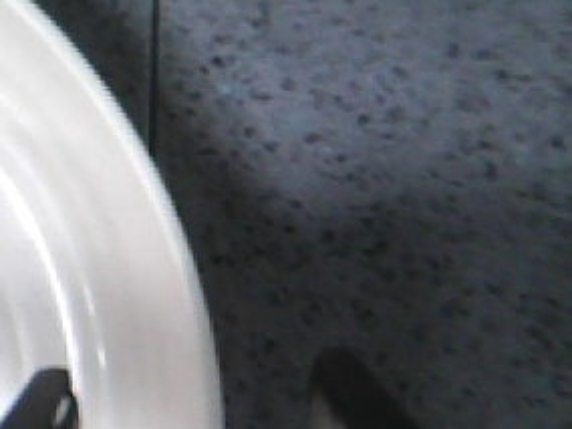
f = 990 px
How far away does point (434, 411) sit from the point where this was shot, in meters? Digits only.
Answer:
0.188
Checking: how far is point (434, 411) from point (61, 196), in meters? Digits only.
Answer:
0.079
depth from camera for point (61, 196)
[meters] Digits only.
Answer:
0.182
